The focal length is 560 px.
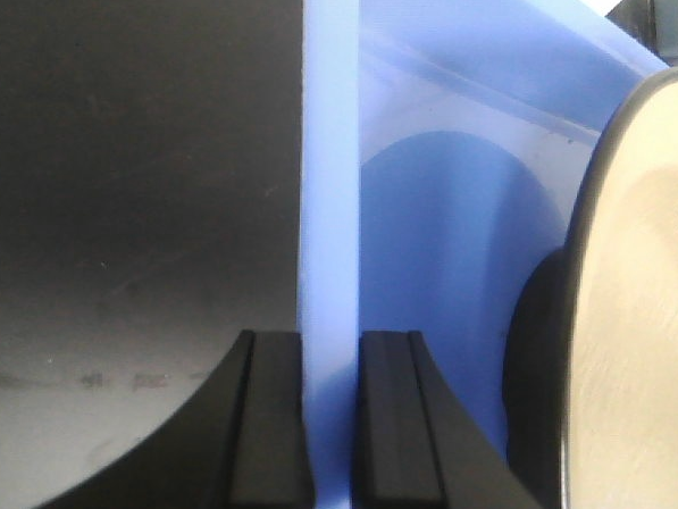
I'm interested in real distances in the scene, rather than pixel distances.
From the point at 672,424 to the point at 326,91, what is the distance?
8.27 inches

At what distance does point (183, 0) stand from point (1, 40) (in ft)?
0.34

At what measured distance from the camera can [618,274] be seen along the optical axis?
205mm

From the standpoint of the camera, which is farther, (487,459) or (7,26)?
(7,26)

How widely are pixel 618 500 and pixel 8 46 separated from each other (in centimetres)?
32.3

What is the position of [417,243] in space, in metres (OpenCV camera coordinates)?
(0.028, -0.004, 0.203)

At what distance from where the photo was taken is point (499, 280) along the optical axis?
0.717 ft

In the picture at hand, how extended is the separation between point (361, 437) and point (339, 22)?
7.8 centimetres

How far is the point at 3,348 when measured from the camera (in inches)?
10.75

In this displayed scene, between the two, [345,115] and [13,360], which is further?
[13,360]

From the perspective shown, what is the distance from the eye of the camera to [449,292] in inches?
8.18

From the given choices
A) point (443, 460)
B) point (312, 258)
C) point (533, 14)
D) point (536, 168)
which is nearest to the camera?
point (443, 460)

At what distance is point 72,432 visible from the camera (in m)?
0.29

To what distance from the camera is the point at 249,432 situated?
79 millimetres

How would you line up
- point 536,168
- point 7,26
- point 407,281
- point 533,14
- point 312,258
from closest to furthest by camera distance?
point 312,258, point 533,14, point 407,281, point 536,168, point 7,26

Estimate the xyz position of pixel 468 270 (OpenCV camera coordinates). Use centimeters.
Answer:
(4.8, 0.6, 21.2)

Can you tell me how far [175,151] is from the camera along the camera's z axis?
32.2 cm

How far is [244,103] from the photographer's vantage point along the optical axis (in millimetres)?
351

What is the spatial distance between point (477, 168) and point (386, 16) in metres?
0.07

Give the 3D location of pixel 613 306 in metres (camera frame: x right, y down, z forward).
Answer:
(0.098, 0.018, 0.205)

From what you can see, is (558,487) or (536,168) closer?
(558,487)

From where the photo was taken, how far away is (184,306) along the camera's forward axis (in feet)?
1.08
